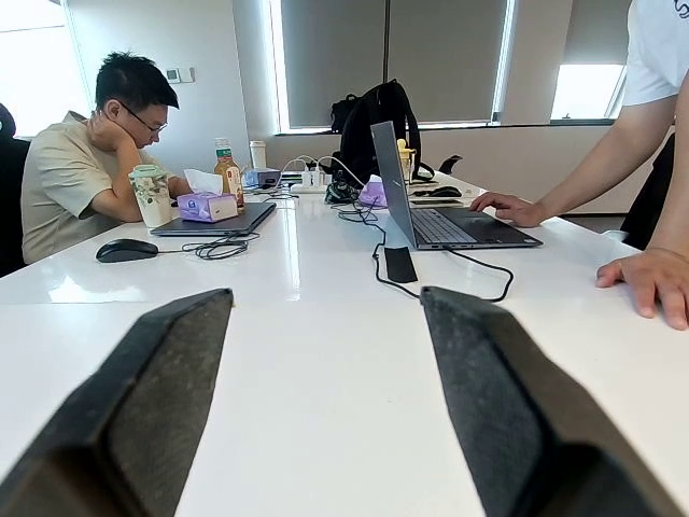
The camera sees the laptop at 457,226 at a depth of 75.5 centimeters.
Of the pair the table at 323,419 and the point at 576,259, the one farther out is the point at 576,259.
